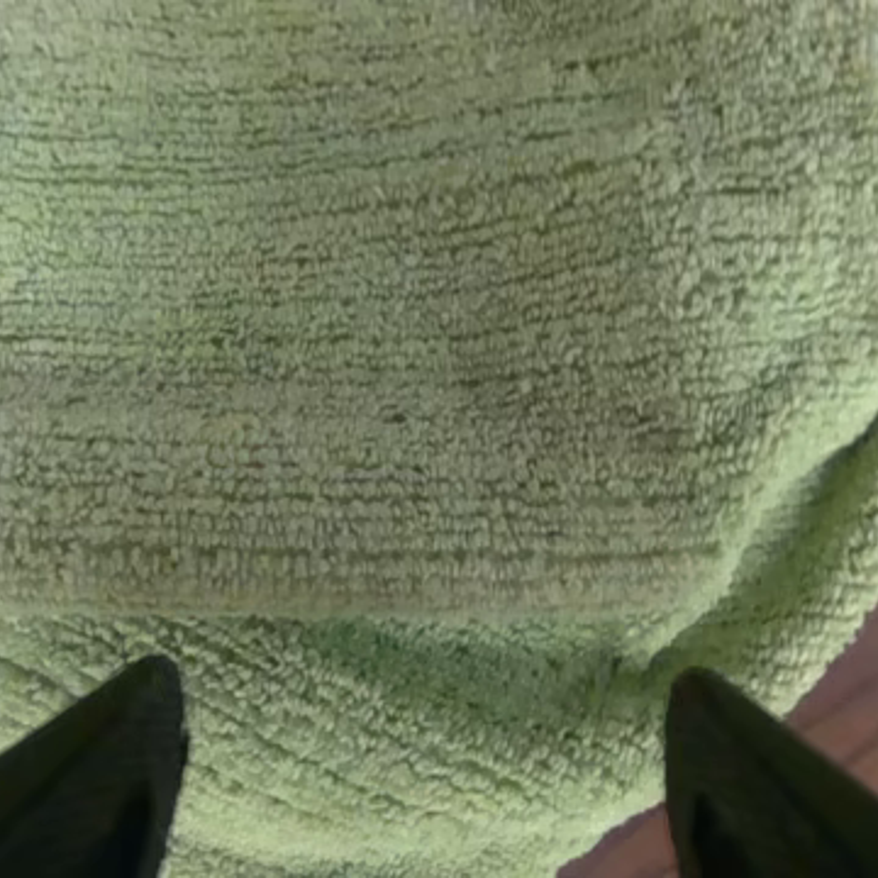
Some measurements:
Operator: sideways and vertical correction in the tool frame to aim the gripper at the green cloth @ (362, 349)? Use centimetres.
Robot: Shift 1.0 centimetres to the left and 2.9 centimetres up.
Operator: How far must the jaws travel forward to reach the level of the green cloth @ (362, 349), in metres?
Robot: Around 0.056 metres to go.
